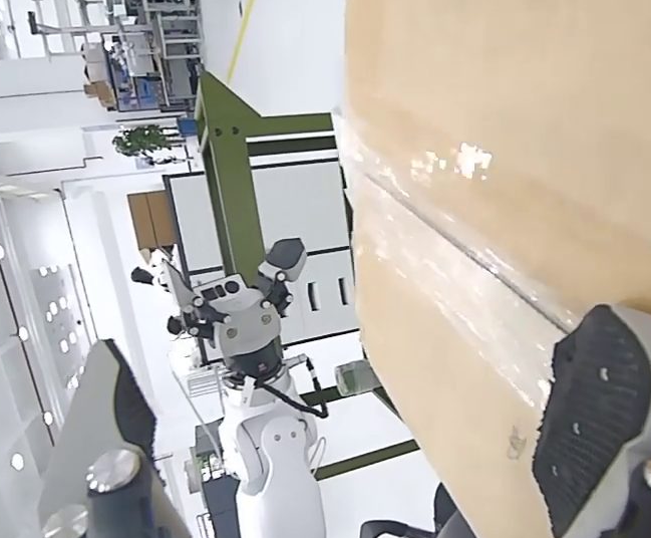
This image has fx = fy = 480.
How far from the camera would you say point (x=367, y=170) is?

0.210 meters

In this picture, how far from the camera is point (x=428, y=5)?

0.140 meters

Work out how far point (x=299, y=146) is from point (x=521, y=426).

1.036 meters

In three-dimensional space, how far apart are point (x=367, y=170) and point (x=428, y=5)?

0.079 meters

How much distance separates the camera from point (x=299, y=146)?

1.115 meters

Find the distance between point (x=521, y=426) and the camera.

0.139 meters

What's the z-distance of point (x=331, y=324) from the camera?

1.922 meters

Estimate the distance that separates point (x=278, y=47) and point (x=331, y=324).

2.010 meters

